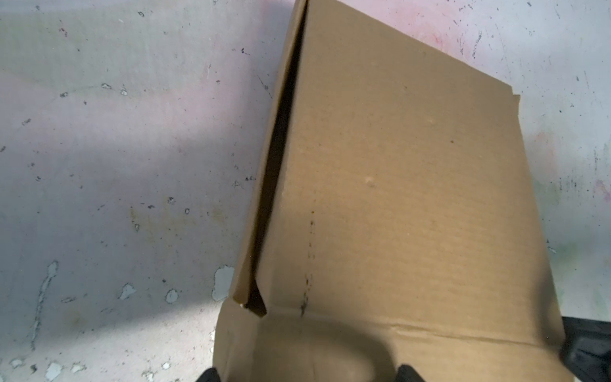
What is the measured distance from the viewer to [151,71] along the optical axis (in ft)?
0.58

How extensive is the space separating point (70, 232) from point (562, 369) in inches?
10.09

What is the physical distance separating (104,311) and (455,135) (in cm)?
21.3

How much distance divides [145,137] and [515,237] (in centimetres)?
21.4

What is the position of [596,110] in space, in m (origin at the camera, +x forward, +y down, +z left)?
(0.307, -0.081, -0.321)

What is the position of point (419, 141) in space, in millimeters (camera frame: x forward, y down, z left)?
(137, -22, -57)

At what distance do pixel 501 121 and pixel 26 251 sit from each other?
276 millimetres

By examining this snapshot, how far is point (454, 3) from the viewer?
0.874ft

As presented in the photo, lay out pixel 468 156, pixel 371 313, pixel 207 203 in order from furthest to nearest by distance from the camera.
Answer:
pixel 207 203 > pixel 468 156 > pixel 371 313

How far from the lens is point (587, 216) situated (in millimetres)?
277

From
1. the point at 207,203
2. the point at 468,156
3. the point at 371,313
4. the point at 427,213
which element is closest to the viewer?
the point at 371,313

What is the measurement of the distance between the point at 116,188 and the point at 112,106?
4.6cm

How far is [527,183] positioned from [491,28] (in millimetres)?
194

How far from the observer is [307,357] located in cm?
8.5

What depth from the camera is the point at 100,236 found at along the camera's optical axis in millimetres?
150

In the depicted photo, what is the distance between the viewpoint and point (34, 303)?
0.446 feet

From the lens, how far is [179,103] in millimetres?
177

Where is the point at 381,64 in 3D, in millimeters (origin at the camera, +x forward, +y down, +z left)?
(149, -61, -40)

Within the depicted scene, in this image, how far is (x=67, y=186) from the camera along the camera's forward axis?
15.1 centimetres

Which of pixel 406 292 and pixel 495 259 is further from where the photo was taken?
pixel 495 259

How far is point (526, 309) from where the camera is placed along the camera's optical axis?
119mm

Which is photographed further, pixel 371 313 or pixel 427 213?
pixel 427 213

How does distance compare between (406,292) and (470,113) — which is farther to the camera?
(470,113)
